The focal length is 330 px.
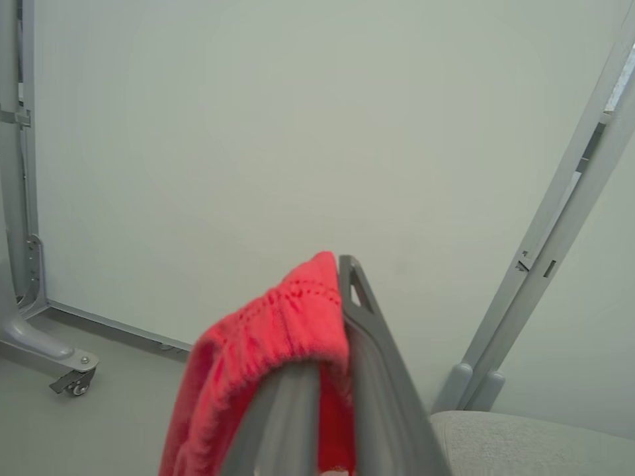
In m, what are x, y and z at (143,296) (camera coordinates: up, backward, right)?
(-0.130, -0.721, -0.386)

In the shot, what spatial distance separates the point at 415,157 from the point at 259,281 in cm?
38.3

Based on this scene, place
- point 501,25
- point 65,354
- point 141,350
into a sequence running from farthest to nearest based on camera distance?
point 141,350, point 65,354, point 501,25

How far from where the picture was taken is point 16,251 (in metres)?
0.684

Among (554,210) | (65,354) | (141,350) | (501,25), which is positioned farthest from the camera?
(141,350)

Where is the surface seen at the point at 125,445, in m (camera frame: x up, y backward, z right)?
(-0.380, -0.585, -0.352)

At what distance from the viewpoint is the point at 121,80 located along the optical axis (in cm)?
57.5

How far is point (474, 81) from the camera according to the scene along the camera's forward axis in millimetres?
504

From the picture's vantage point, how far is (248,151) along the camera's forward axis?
587 mm

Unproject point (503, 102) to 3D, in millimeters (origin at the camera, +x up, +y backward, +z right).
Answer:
(219, -507, 299)

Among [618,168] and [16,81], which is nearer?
[618,168]

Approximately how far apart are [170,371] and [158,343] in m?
0.103

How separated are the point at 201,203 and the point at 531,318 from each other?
676mm

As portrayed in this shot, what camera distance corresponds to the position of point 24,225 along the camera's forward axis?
2.250 ft

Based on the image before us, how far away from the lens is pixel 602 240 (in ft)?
1.793

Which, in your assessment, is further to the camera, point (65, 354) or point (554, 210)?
point (65, 354)

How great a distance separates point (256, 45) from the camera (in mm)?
528

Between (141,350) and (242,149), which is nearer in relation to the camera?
(242,149)

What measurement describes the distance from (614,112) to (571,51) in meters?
0.122

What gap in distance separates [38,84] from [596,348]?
3.903 ft

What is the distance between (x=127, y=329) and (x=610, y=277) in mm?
1006

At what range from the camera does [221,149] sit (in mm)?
592

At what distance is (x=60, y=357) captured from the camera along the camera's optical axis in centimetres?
63.7
